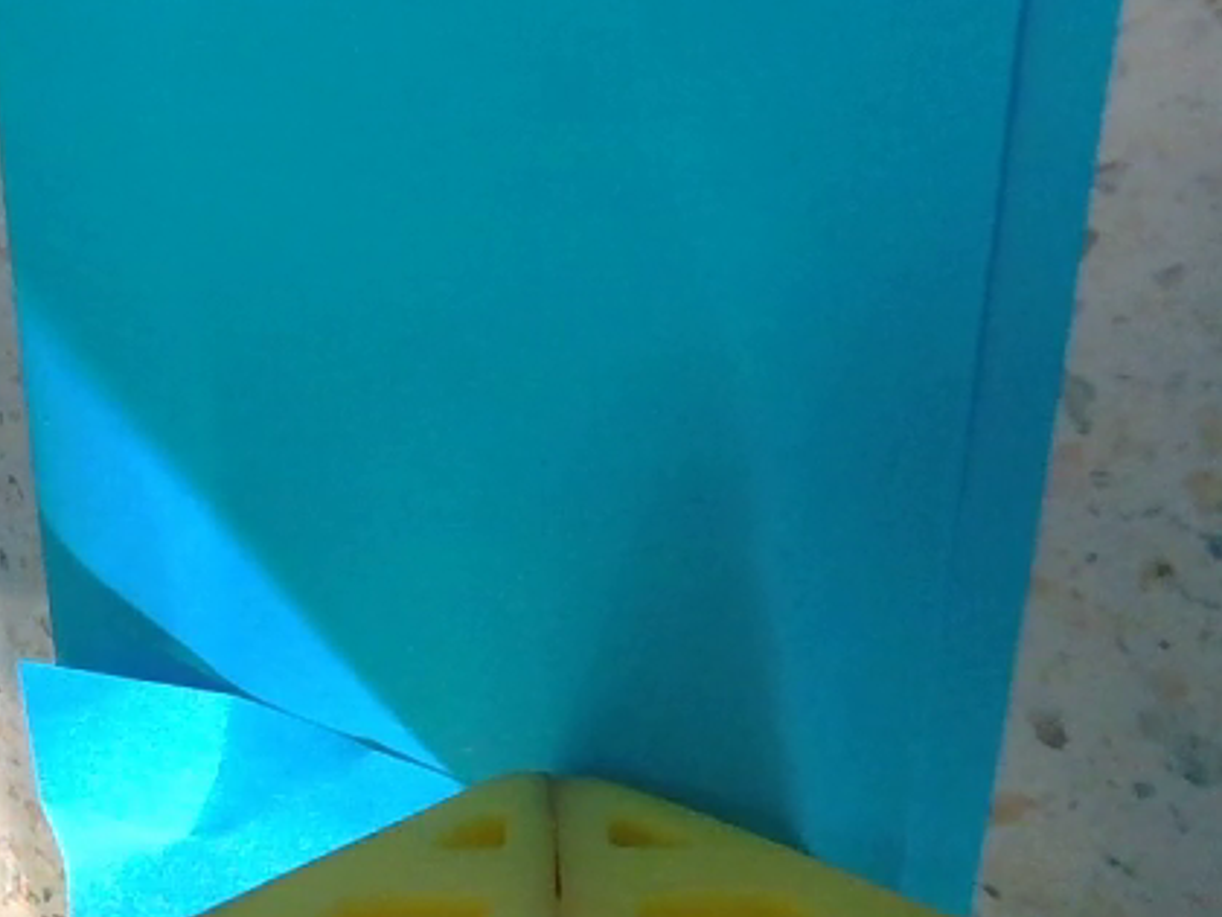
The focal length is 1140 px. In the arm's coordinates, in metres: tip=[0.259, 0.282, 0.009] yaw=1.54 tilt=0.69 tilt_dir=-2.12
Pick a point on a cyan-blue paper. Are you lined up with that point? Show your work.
Cyan-blue paper: pixel (551, 117)
Going straight down, the gripper lands at: (572, 829)
Offset right in the picture ≈ 0.000 m
Offset up in the picture ≈ 0.057 m
Picture right, in the arm's axes = (cos(yaw), sin(yaw)) = (cos(1.54), sin(1.54)) = (0.031, 1.000)
Picture up, in the arm's axes = (-sin(yaw), cos(yaw)) = (-1.000, 0.031)
Move = offset right × picture right + offset up × picture up = 0.000 × (0.031, 1.000) + 0.057 × (-1.000, 0.031) = (-0.057, 0.002) m
Target = tip + move = (0.259, 0.282) + (-0.057, 0.002) = (0.202, 0.284) m
Distance to move = √((-0.057)² + 0.002²) = 0.057 m
Lined up (within 0.02 m)? 0.057 ≥ 0.02, so no
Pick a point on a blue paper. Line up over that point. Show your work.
Blue paper: pixel (187, 796)
Going straight down, the gripper lands at: (572, 829)
Offset right in the picture ≈ -0.053 m
Offset up in the picture ≈ -0.013 m (as if seen from straight overhead; perspective puts the point's pixel above the landing spot)
Picture right, in the arm's axes = (cos(yaw), sin(yaw)) = (cos(1.54), sin(1.54)) = (0.031, 1.000)
Picture up, in the arm's axes = (-sin(yaw), cos(yaw)) = (-1.000, 0.031)
Move = offset right × picture right + offset up × picture up = -0.053 × (0.031, 1.000) + (-0.013) × (-1.000, 0.031) = (0.011, -0.053) m
Target = tip + move = (0.259, 0.282) + (0.011, -0.053) = (0.270, 0.229) m
Distance to move = √(0.011² + (-0.053)²) = 0.054 m
Lined up before the move (within 0.02 m)? 0.054 ≥ 0.02, so no
